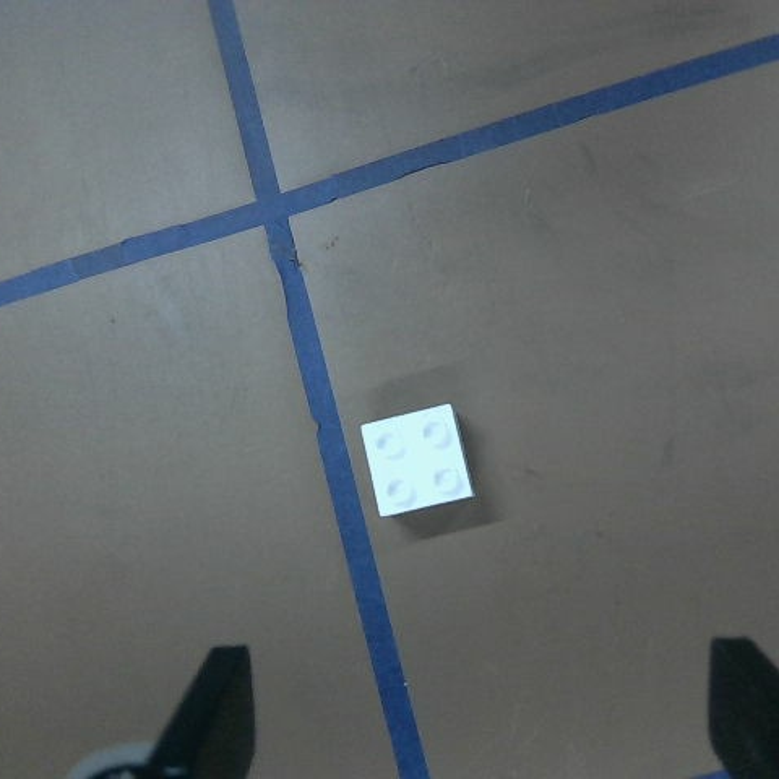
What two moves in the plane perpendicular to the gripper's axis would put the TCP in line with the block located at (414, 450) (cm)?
Left by 1.4 cm, then up by 2.7 cm

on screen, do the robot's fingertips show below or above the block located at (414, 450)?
Below

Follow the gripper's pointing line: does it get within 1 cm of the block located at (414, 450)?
No

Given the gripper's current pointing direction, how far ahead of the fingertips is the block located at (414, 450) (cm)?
9.5 cm

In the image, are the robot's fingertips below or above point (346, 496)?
Below

